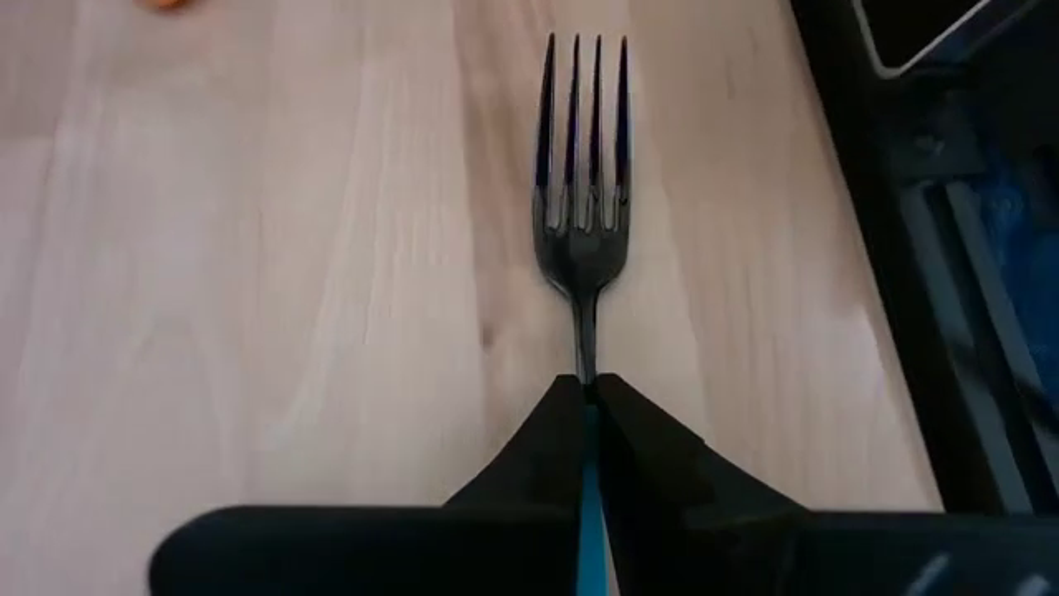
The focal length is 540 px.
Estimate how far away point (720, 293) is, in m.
0.122
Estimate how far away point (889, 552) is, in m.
0.035
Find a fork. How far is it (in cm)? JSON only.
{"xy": [579, 237], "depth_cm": 11.9}
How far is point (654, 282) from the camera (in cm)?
12.2
